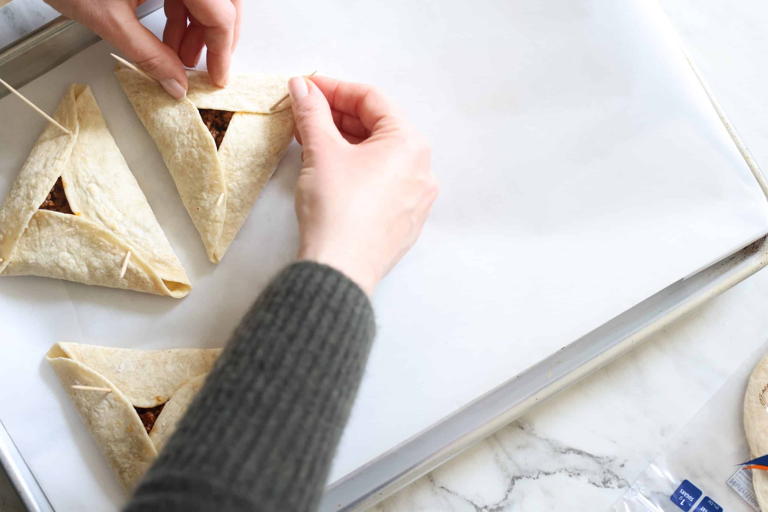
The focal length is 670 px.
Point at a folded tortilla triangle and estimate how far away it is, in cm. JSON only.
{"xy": [199, 153], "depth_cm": 47.5}
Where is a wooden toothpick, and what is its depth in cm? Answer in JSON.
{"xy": [133, 67], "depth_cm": 46.5}
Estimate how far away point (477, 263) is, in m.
0.500
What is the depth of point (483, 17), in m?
0.538
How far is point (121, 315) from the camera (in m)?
0.483
